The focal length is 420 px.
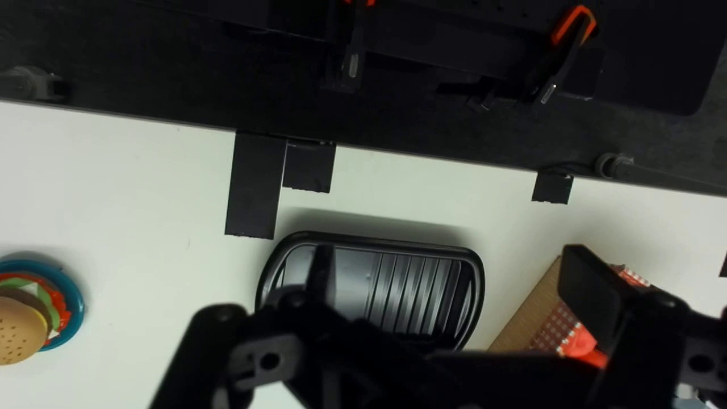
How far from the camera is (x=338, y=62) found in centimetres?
35.7

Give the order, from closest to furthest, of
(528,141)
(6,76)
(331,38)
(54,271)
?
(331,38), (54,271), (6,76), (528,141)

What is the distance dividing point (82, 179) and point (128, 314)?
153 millimetres

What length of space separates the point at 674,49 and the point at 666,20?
34mm

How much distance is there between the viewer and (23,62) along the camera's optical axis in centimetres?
104.7

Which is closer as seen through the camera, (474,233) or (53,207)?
(53,207)

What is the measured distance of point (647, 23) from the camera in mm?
435

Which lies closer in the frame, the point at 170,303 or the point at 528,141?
the point at 170,303

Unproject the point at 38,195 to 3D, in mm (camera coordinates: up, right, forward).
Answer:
(9, -317, 404)

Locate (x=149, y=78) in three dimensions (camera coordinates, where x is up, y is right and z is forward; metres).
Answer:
(0.335, -0.574, 1.108)

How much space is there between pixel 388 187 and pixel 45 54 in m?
1.076

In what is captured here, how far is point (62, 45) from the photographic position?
105.3 centimetres

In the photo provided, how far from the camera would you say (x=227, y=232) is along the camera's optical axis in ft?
1.475

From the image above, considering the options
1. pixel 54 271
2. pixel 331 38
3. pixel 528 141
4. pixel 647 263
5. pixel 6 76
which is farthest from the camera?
pixel 528 141

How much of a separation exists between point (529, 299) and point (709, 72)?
1.079 feet

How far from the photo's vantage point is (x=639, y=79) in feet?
1.486

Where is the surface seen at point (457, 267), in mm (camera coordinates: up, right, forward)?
(-75, 110, 500)

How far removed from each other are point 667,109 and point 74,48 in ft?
4.146

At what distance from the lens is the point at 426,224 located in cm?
49.3

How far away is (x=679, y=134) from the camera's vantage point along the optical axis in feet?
4.564

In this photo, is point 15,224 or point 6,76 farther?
point 6,76

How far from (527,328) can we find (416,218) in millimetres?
194

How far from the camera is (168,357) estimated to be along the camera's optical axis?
478 mm
